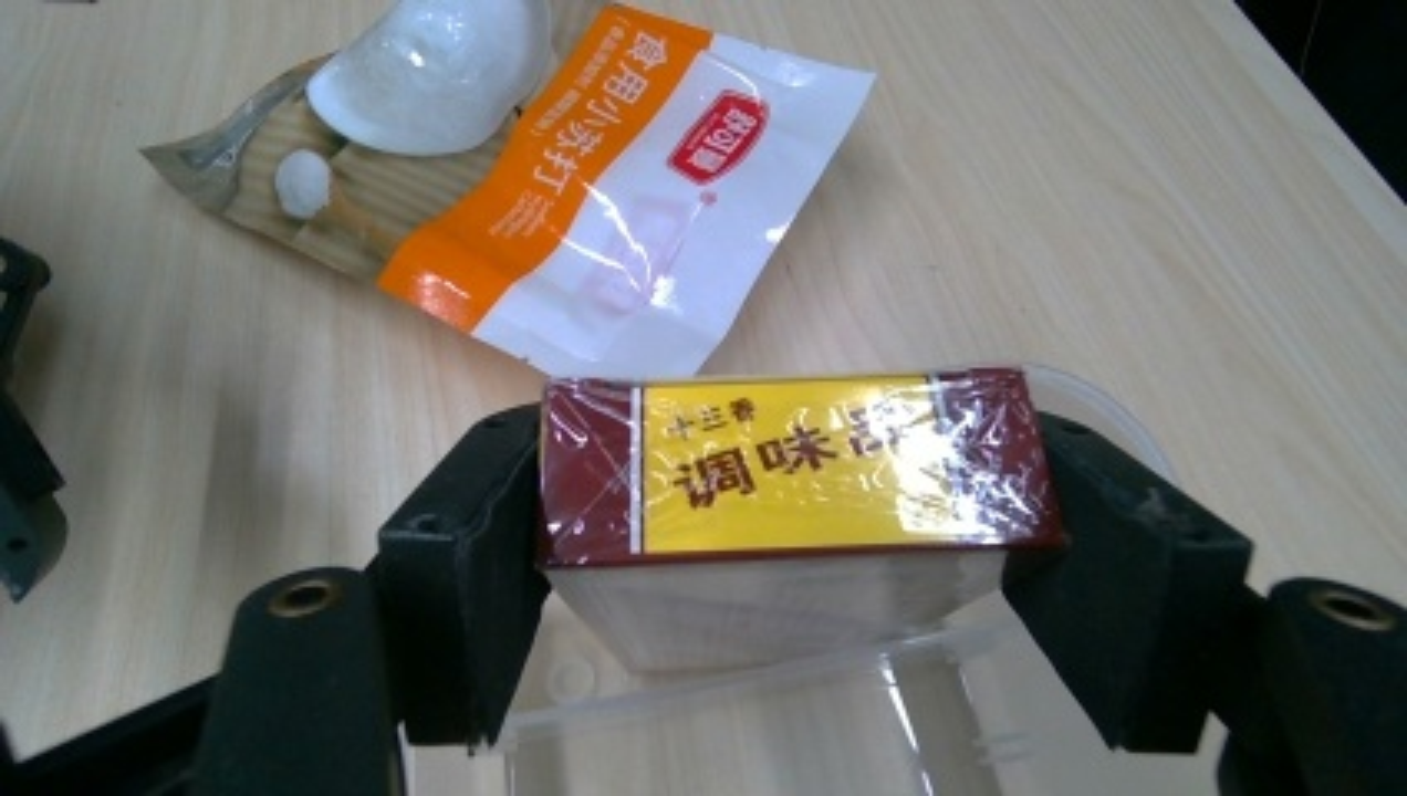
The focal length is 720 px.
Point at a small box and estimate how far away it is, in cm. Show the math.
Location: (784, 515)
Endpoints: (545, 526), (1055, 513)
Size in pixels = √((1055 − 545)² + (526 − 513)²) = 510 px
Actual size ≈ 5.4 cm
Distance = focal length × actual size ÷ size in pixels = 720 × 5.4 ÷ 510 = 7.6 cm
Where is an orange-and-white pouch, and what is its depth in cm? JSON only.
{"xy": [589, 257], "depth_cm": 21.8}
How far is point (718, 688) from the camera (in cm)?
19.0
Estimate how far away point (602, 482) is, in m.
0.076
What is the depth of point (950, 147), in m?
0.292
